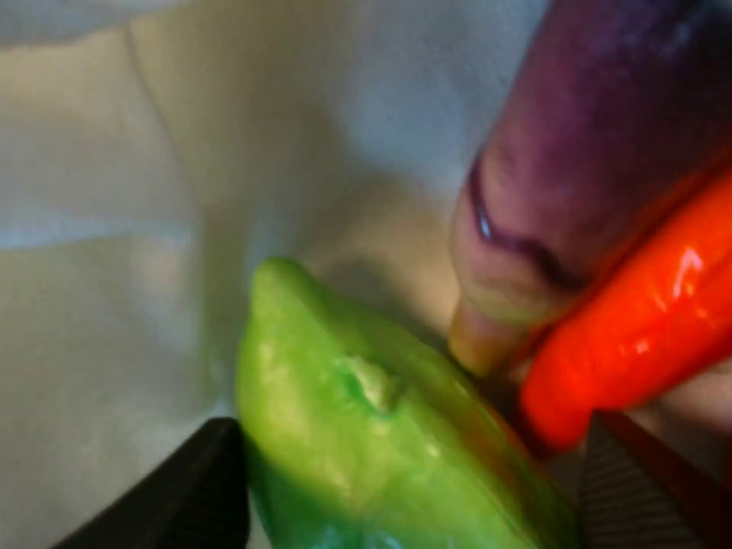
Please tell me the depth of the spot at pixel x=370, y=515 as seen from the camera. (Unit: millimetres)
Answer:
101 mm.
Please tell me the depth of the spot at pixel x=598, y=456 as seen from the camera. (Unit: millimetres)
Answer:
114 mm.
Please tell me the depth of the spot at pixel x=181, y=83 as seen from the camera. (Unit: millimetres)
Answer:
126 mm.
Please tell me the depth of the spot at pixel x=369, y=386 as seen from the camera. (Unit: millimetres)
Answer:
102 mm.
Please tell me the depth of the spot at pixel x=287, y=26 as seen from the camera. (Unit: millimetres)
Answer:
123 mm.
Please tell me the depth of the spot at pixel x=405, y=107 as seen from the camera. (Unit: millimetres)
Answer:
126 mm.
